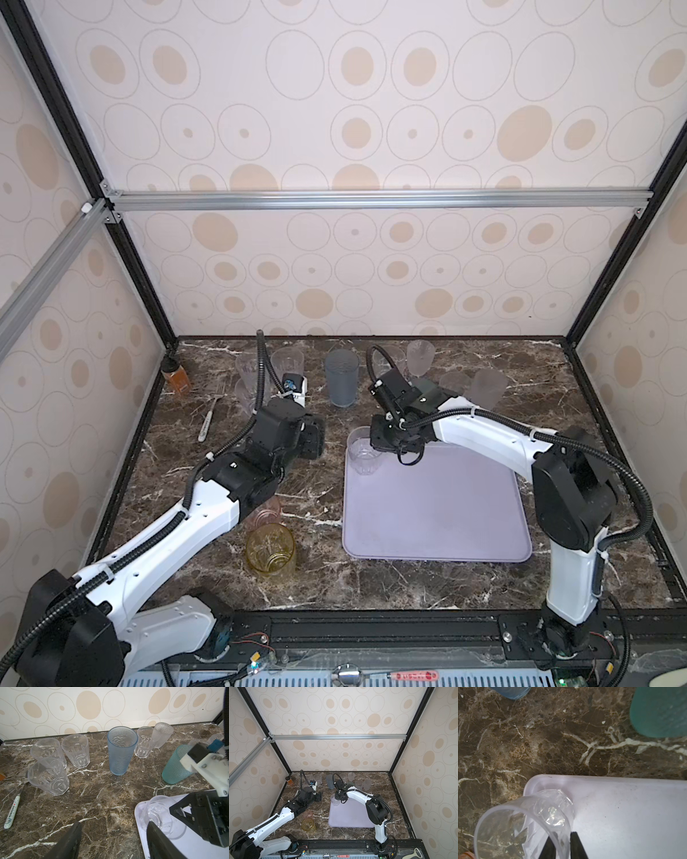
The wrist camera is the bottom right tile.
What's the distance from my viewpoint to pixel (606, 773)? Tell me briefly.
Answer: Pixel (606, 773) is at a depth of 15.1 centimeters.
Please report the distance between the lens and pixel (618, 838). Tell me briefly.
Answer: The camera is separated from pixel (618, 838) by 15.4 centimeters.
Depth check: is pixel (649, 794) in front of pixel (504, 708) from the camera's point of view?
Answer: Yes
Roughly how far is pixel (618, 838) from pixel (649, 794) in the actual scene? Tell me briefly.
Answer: The distance separating pixel (618, 838) and pixel (649, 794) is roughly 6.9 centimeters.
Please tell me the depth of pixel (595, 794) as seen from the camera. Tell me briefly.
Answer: Pixel (595, 794) has a depth from the camera of 15.3 centimeters.
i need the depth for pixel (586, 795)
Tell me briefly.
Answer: From the lens, pixel (586, 795) is about 15.6 centimeters away.
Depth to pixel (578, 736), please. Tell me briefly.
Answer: Relative to the camera, pixel (578, 736) sits at a depth of 15.3 centimeters.
